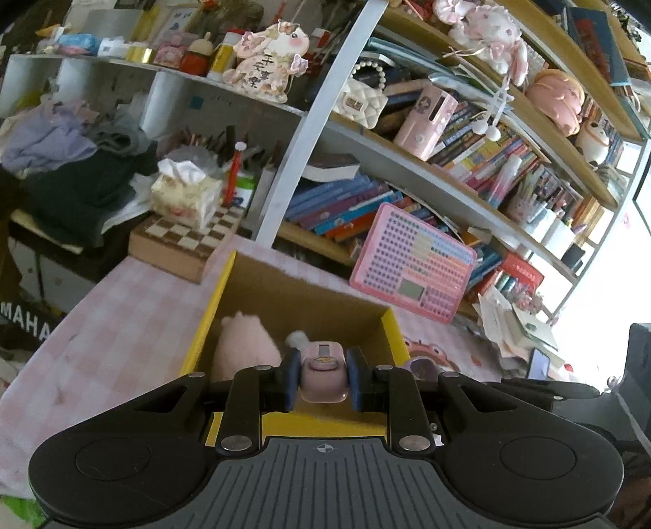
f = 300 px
1. How far does point (228, 231) lie from the point of view of this shot, in cm? No need to be exact.
57
2. distance camera the pink toy keyboard seen at (411, 265)
Give it in cm. No need to be exact.
74
3. What's the distance to the yellow cardboard box seen at (208, 318) from the camera position, in cm? No need to be exact.
26
4. How far away does the tissue pack seen at (187, 195) sit from the point where this was shot, in cm? No need to be exact.
47
5. How do the pink plush seen at (244, 346) and point (503, 59) compare, which is closer to the camera?
pink plush seen at (244, 346)
6. Which is more close to camera, point (395, 132) or point (474, 76)?
point (474, 76)
7. So how far away from us is point (342, 331) in this picture, in cm? No need to be exact.
45
